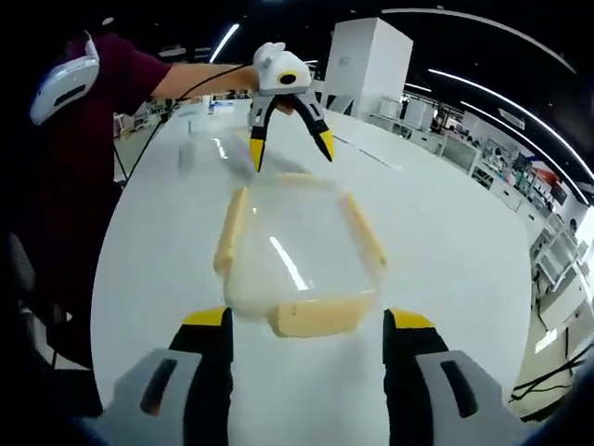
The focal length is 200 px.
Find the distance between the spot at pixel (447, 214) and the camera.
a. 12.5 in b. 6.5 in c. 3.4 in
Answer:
a.
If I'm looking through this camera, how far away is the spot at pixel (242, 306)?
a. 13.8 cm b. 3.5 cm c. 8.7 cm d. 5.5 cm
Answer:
a.
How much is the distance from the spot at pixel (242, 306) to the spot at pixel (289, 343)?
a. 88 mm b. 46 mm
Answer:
b.
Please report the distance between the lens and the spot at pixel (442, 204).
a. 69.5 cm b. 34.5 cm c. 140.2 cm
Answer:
b.
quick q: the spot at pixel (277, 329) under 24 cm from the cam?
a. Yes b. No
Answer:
a.
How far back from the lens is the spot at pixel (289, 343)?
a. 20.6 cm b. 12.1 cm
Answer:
b.
